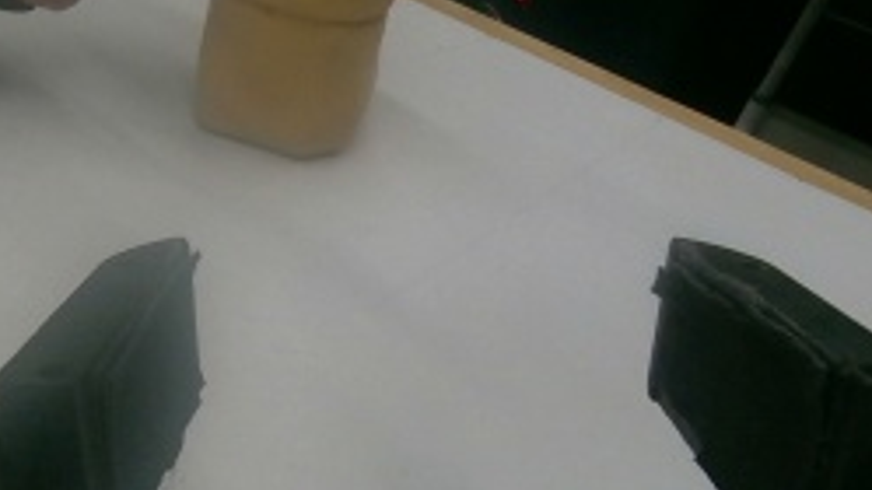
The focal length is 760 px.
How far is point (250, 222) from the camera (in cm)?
25.7
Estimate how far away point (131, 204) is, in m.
0.25
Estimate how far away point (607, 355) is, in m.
0.24
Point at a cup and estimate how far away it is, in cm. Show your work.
Position in the image: (299, 5)
Edge pixels: (208, 20), (381, 46)
Size in the image = sqrt((381 - 208)**2 + (46 - 20)**2) = 175 px
Real size ~ 6.4 cm
Depth = focal length * real size / size in the image = 760 * 6.4 / 175 = 27.8 cm
